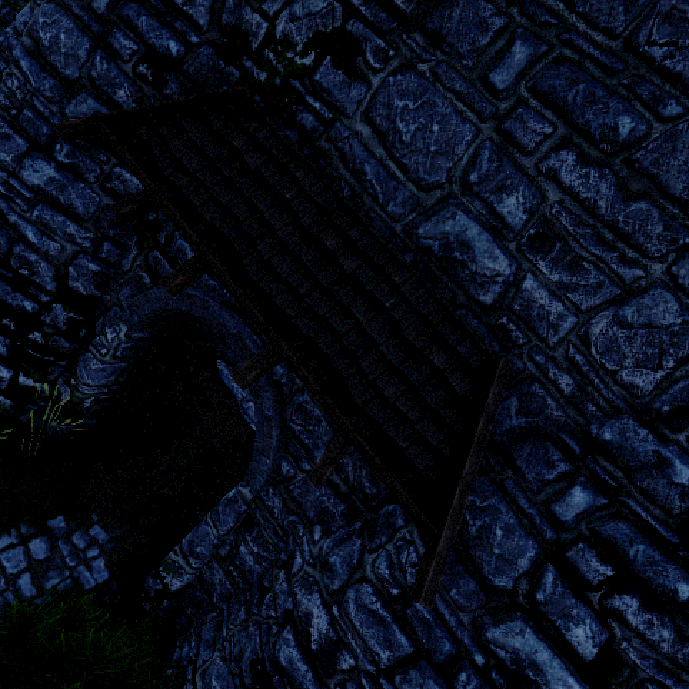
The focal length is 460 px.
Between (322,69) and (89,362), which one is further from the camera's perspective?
(89,362)

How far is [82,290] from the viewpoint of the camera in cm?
686

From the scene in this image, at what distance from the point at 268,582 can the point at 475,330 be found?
416 cm

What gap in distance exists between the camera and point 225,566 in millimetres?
6353

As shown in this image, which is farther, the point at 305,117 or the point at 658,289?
the point at 305,117

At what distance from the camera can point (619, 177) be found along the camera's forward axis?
3925 millimetres

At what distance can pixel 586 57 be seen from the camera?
3971mm

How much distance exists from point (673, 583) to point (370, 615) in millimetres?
2673

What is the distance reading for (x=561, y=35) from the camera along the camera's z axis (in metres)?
4.04

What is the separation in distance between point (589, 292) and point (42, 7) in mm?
7193

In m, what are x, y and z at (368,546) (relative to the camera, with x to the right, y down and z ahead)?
(0.25, 2.20, 4.89)

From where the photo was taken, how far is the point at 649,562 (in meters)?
3.67

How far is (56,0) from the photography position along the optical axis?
5742 millimetres

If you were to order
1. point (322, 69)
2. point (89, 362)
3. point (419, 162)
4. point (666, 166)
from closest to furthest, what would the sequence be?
point (666, 166) < point (419, 162) < point (322, 69) < point (89, 362)

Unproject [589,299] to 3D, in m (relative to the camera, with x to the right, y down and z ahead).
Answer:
(2.17, -0.39, 4.09)

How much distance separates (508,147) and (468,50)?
101cm

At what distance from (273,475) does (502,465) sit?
2853 millimetres

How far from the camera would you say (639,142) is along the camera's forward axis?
12.6 feet

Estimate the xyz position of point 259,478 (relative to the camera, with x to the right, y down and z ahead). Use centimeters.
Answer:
(-111, 173, 584)

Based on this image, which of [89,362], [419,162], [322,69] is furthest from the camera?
[89,362]

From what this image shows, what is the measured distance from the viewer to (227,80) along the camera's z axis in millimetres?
5666

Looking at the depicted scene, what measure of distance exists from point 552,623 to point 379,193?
14.3 ft

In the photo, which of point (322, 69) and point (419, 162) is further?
point (322, 69)
